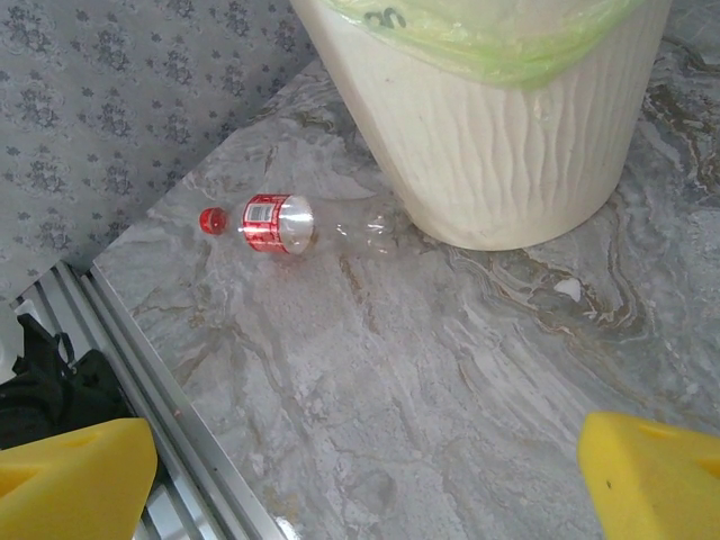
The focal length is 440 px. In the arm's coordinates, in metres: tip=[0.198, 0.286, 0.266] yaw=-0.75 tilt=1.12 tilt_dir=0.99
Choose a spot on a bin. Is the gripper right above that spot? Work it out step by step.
Bin: pixel (506, 146)
Spot straight below the gripper: below the image
Gap right in the image ≈ 0.061 m
Gap up in the image ≈ 0.203 m
Image right, in the arm's axes = (cos(yaw), sin(yaw)) = (cos(-0.75), sin(-0.75)) = (0.732, -0.682)
Image up, in the arm's axes = (-sin(yaw), cos(yaw)) = (0.682, 0.732)
Move = gap right * image right + gap up * image up = 0.061 * (0.732, -0.682) + 0.203 * (0.682, 0.732) = (0.183, 0.107) m
New position = tip + move = (0.198, 0.286) + (0.183, 0.107) = (0.381, 0.393) m
Length of the move = sqrt(0.183^2 + 0.107^2) = 0.212 m
Lined up (within 0.02 m)? 0.212 >= 0.02, so no
